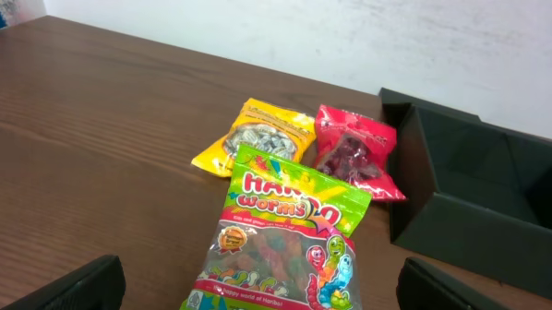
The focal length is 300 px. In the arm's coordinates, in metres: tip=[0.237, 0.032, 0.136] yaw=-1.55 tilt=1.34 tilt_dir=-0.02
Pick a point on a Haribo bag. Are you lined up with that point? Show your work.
Haribo bag: at (278, 282)
Spot straight below the gripper: below the image
Error right in the image ~ 0.039 m
Error up in the image ~ 0.070 m
Image right, in the arm's axes = (cos(yaw), sin(yaw)) = (cos(-1.55), sin(-1.55)) = (0.021, -1.000)
Image up, in the arm's axes = (-sin(yaw), cos(yaw)) = (1.000, 0.021)
Move = error right * image right + error up * image up = 0.039 * (0.021, -1.000) + 0.070 * (1.000, 0.021) = (0.071, -0.038) m
New position = tip + move = (0.237, 0.032) + (0.071, -0.038) = (0.308, -0.006) m
Distance to move = sqrt(0.071**2 + (-0.038)**2) = 0.081 m
Lined up (within 0.02 m)? 0.081 >= 0.02, so no
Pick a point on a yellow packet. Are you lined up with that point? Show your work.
Yellow packet: at (271, 128)
Spot straight below the gripper: below the image
Error right in the image ~ 0.037 m
Error up in the image ~ 0.265 m
Image right, in the arm's axes = (cos(yaw), sin(yaw)) = (cos(-1.55), sin(-1.55)) = (0.021, -1.000)
Image up, in the arm's axes = (-sin(yaw), cos(yaw)) = (1.000, 0.021)
Move = error right * image right + error up * image up = 0.037 * (0.021, -1.000) + 0.265 * (1.000, 0.021) = (0.266, -0.031) m
New position = tip + move = (0.237, 0.032) + (0.266, -0.031) = (0.503, 0.001) m
Distance to move = sqrt(0.266**2 + (-0.031)**2) = 0.268 m
Lined up (within 0.02 m)? 0.268 >= 0.02, so no
